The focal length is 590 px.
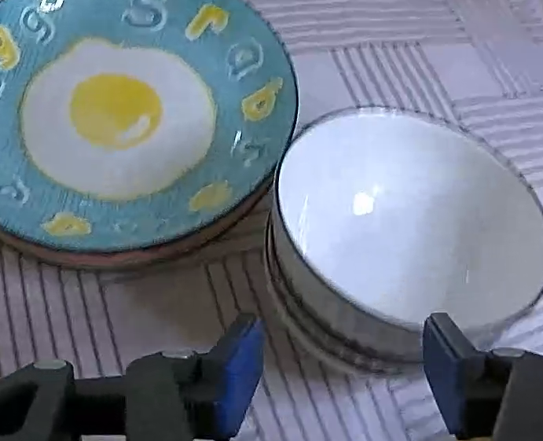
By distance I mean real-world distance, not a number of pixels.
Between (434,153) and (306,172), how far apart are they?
0.065 metres

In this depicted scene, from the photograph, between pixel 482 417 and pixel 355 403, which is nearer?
pixel 482 417

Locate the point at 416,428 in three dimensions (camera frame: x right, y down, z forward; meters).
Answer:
(0.074, 0.110, 0.290)

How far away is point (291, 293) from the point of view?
0.771 feet

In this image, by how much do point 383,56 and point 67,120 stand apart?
0.765 feet

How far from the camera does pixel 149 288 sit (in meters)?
0.302

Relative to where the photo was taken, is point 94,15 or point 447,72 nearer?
point 94,15

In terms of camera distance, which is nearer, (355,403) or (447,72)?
(355,403)

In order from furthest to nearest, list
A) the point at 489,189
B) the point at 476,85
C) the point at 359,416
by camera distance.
1. the point at 476,85
2. the point at 359,416
3. the point at 489,189

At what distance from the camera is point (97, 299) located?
29.3 centimetres

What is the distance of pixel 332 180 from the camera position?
0.262 meters

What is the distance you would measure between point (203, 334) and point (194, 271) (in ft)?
0.115

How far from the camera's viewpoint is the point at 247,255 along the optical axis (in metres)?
0.321

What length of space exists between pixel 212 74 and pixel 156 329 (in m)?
0.156

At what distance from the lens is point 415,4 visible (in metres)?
0.461

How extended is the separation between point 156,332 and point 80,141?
111 millimetres

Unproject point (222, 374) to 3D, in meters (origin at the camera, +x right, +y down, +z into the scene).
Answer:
(-0.009, 0.028, 0.106)

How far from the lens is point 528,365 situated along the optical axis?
9.1 centimetres

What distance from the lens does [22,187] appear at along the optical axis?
28.5 centimetres

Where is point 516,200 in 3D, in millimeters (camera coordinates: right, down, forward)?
(111, -8, 251)

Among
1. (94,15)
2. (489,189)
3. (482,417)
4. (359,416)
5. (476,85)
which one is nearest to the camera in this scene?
(482,417)

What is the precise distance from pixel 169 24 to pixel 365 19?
0.164 metres

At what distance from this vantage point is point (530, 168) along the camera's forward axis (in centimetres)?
39.4
